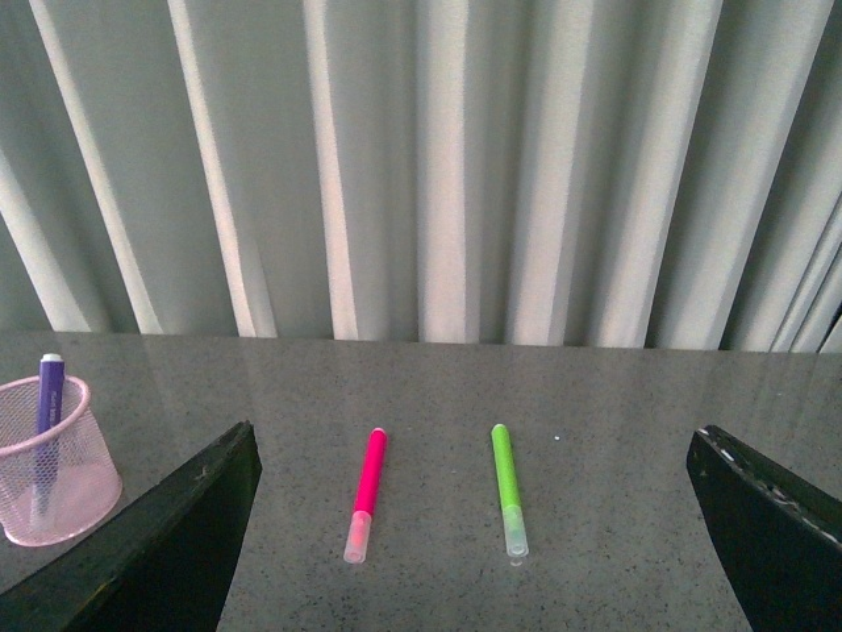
In image coordinates, is the end effector's position right of the pink pen at (370, 477)? (Y/N)
Y

For a robot that picked up the purple pen at (50, 375), which way would it carry it to reach the pink pen at (370, 477), left or right in the frame?
right

On screen, relative to the purple pen at (50, 375), is the pink pen at (370, 477) up or down?
down

